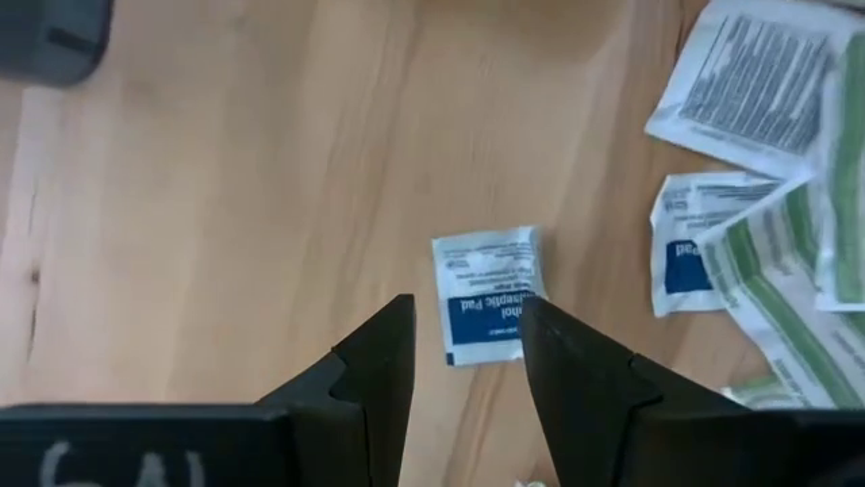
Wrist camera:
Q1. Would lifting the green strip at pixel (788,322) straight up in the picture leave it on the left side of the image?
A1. No.

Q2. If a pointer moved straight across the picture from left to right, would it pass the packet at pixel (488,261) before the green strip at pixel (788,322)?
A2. Yes.

